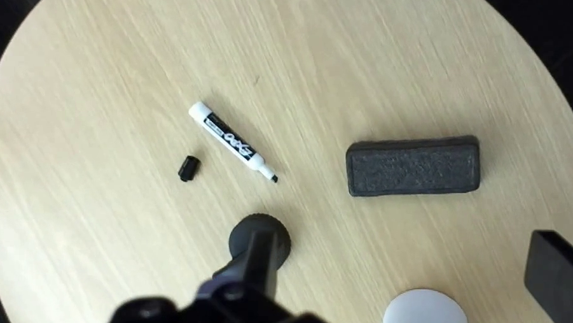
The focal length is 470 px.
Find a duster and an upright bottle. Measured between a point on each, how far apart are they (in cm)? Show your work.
Duster: pixel (413, 167), depth ≈ 44.2 cm
Upright bottle: pixel (427, 320), depth ≈ 45.0 cm
Difference in the image plane ≈ 14.8 cm
Depth difference = 45.0 - 44.2 = 0.8 cm
Distance = √(difference in the image plane² + depth difference²) = √(14.8² + 0.8²) = 14.8 cm
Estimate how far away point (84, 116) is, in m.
0.538
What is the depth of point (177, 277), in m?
0.575
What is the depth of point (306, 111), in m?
0.479
